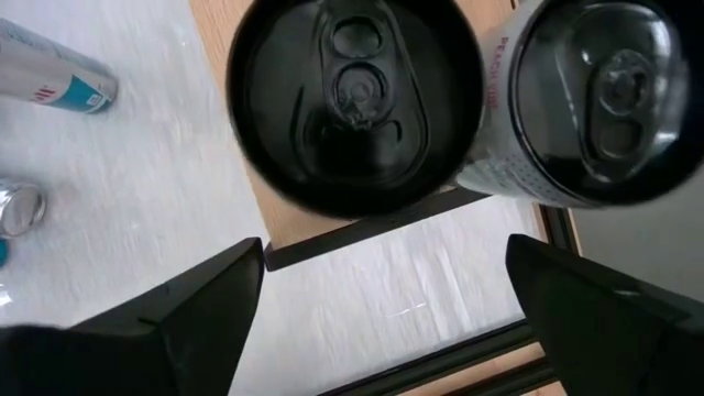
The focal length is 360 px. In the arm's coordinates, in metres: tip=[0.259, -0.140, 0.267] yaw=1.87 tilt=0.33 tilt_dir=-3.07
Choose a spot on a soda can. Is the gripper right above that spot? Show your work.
Soda can: pixel (52, 77)
Spot straight below the gripper: (342, 205)
Gap right in the picture ≈ -0.222 m
Gap up in the picture ≈ 0.103 m
Picture right, in the arm's axes = (cos(yaw), sin(yaw)) = (cos(1.87), sin(1.87)) = (-0.295, 0.956)
Picture up, in the arm's axes = (-sin(yaw), cos(yaw)) = (-0.956, -0.295)
Move = gap right × picture right + gap up × picture up = -0.222 × (-0.295, 0.956) + 0.103 × (-0.956, -0.295) = (-0.033, -0.243) m
Goal = tip + move = (0.259, -0.140) + (-0.033, -0.243) = (0.226, -0.383) m
Distance to move = √((-0.033)² + (-0.243)²) = 0.245 m
Lined up (within 0.02 m)? 0.245 ≥ 0.02, so no
